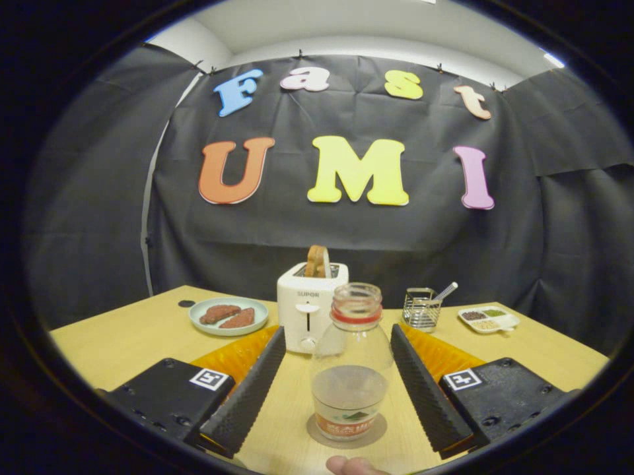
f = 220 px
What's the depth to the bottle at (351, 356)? 11.1 cm
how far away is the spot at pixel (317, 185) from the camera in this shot 70.2 cm
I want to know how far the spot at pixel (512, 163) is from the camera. 61.2 cm
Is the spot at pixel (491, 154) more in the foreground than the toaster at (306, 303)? nope
